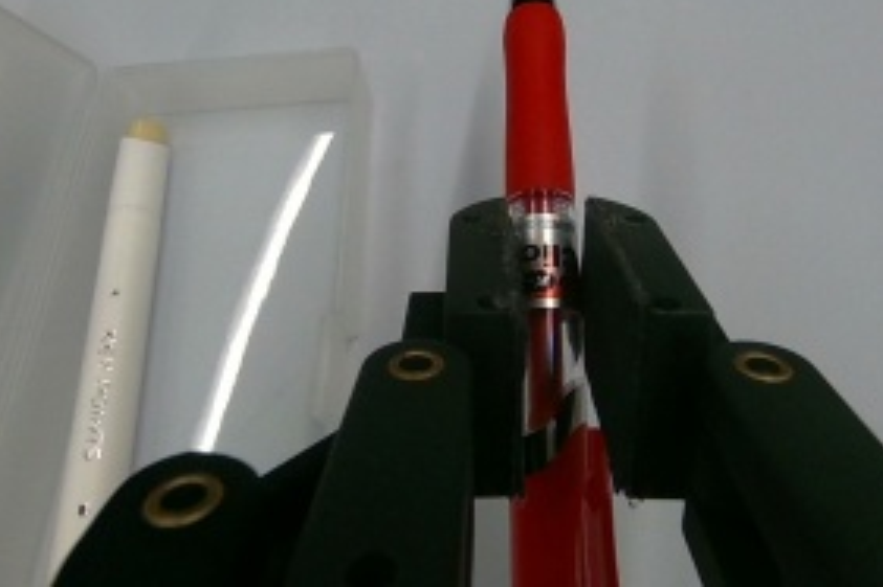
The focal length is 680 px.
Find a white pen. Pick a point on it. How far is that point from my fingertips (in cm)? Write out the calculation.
Where the fingertips would meet: pixel (545, 255), depth ≈ 11.4 cm
White pen: pixel (120, 290), depth ≈ 16.2 cm
Ahead = object depth - fingertip depth = 16.2 - 11.4 = 4.8 cm
Right of the fingertips ≈ -9.7 cm
Down from the fingertips ≈ 1.2 cm
Distance = sqrt(ahead^2 + right^2 + down^2) = sqrt(4.8^2 + (-9.7)^2 + 1.2^2) = 10.9 cm
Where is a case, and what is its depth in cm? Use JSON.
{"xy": [10, 227], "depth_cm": 16.3}
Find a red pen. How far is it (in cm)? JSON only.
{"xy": [538, 117], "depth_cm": 9.7}
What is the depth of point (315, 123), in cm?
19.5
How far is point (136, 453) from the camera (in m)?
0.16
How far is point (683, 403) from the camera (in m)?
0.07
